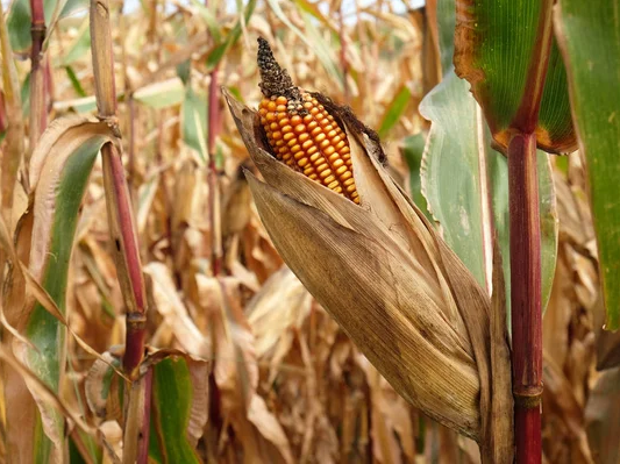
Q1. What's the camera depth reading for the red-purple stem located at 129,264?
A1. ~24.3 in.

